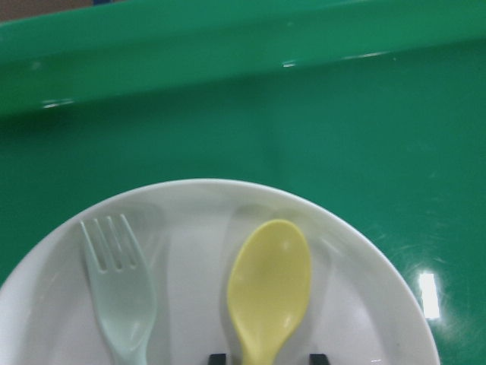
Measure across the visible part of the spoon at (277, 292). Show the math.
Real size ≈ 3.4 cm
Endpoints: (226, 292), (310, 292)
Size in the image = 310 - 226 = 84 px
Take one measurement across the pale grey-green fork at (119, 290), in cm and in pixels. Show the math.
Real size ≈ 2.5 cm
Endpoints: (92, 297), (153, 283)
Size in the image = sqrt((153 - 92)^2 + (297 - 283)^2) = 63 px
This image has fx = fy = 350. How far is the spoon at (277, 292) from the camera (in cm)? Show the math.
Depth = focal length * real size / size in the image = 350 * 3.4 / 84 = 14.2 cm
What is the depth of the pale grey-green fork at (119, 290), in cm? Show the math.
Depth = focal length * real size / size in the image = 350 * 2.5 / 63 = 13.9 cm
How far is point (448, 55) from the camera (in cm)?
15.4
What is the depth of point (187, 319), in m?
0.147
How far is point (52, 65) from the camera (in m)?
0.126
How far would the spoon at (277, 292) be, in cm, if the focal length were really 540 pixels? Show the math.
Depth = focal length * real size / size in the image = 540 * 3.4 / 84 = 21.9 cm
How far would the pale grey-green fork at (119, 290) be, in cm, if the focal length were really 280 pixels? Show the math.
Depth = focal length * real size / size in the image = 280 * 2.5 / 63 = 11.1 cm
